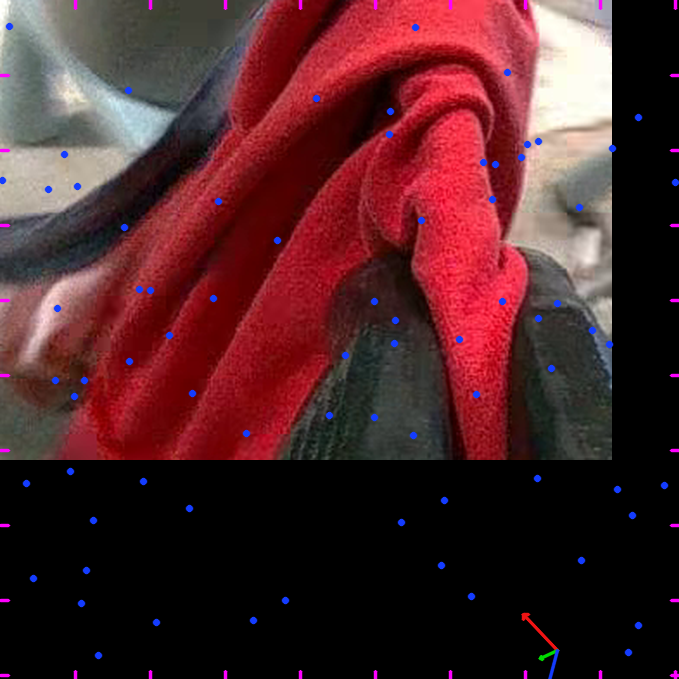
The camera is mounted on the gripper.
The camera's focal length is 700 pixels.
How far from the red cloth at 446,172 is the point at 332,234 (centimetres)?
2.7 centimetres
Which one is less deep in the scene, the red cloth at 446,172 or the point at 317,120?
the red cloth at 446,172
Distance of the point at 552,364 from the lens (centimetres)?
6.1 centimetres
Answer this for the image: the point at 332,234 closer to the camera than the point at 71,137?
yes
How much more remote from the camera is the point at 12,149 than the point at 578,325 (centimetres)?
87.9 centimetres
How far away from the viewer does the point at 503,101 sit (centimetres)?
9.4 centimetres
